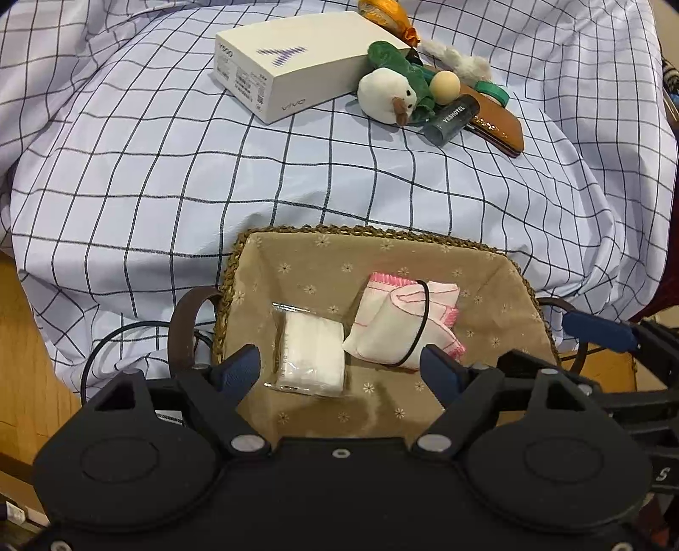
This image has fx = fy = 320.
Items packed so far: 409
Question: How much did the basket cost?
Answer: Can't tell from the photo

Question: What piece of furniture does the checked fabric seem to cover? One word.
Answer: Bed

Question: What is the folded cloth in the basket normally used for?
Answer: Wiping or drying things

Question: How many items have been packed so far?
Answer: So far, 409 items have been packed.

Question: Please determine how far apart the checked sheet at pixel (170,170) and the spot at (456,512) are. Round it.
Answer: Roughly 25cm.

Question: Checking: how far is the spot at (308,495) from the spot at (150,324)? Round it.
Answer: Roughly 22cm.

